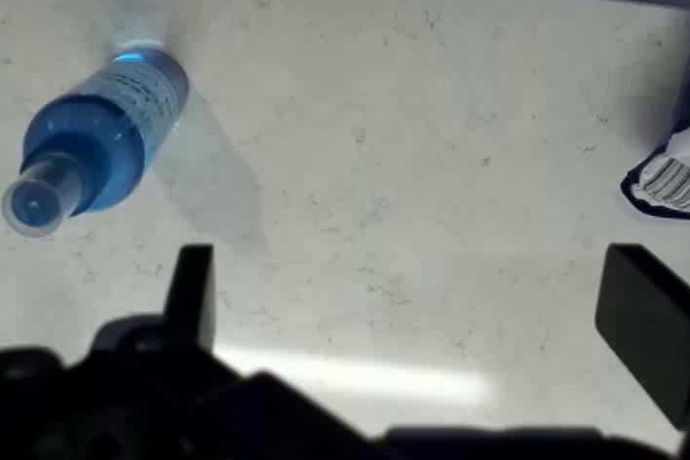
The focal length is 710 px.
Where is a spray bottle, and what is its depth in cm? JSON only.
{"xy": [109, 122], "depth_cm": 26.5}
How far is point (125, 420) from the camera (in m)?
0.114
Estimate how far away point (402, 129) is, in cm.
42.1
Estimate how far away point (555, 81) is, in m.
0.413
